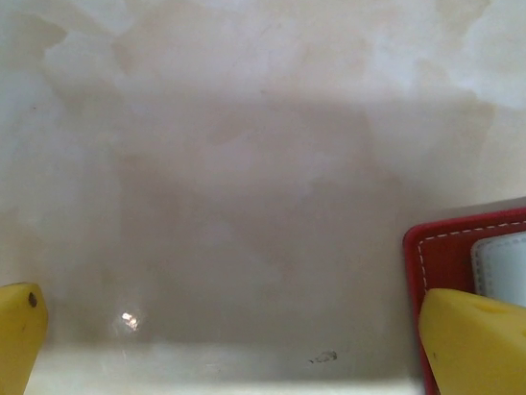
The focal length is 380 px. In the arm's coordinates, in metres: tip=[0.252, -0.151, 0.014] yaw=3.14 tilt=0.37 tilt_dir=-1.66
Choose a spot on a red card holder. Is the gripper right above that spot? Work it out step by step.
Red card holder: pixel (438, 246)
Where the gripper would land: (232, 298)
Error right in the image ≈ 0.052 m
Error up in the image ≈ 0.014 m
Image right, in the arm's axes = (cos(yaw), sin(yaw)) = (cos(3.14), sin(3.14)) = (-1.000, 0.002)
Image up, in the arm's axes = (-sin(yaw), cos(yaw)) = (-0.002, -1.000)
Move = error right × image right + error up × image up = 0.052 × (-1.000, 0.002) + 0.014 × (-0.002, -1.000) = (-0.052, -0.014) m
New position = tip + move = (0.252, -0.151) + (-0.052, -0.014) = (0.200, -0.165) m
Distance to move = √((-0.052)² + (-0.014)²) = 0.054 m
Lined up (within 0.02 m)? 0.054 ≥ 0.02, so no
